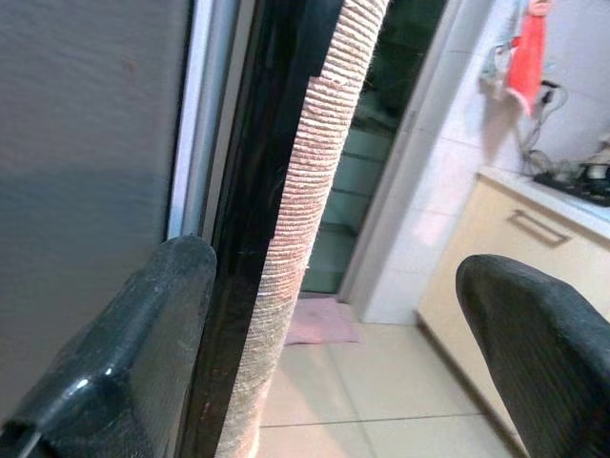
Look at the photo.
**Which one is more distant from the lens: the black edge strip at (253, 239) or the spot at (149, 433)?**
the black edge strip at (253, 239)

**Identify whichever of the spot at (459, 119) and the spot at (59, 105) lies farther from the camera.**
the spot at (459, 119)

**the depth at the spot at (179, 118)? Give it in inches.**
3.6 in

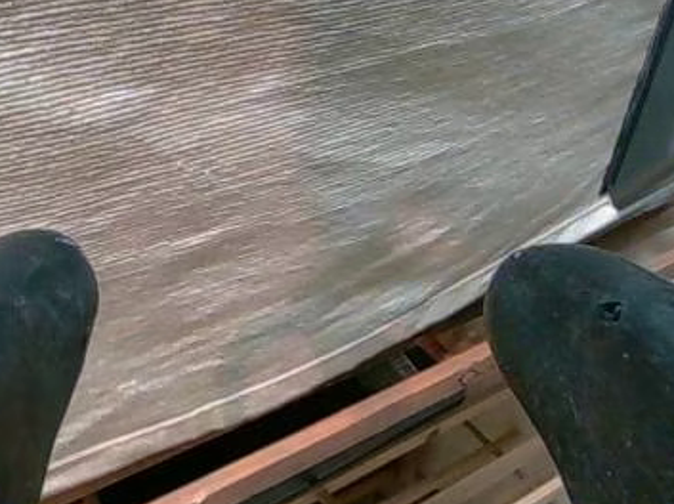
**Which one is more distant from the lens: the cloth at (203, 48) or the spot at (29, 415)?**
the cloth at (203, 48)

**Identify whichever of the spot at (652, 346) and the spot at (249, 359) lies farther from the camera.**
the spot at (249, 359)

**the depth at the spot at (659, 382)? Give it in inches.**
2.9 in

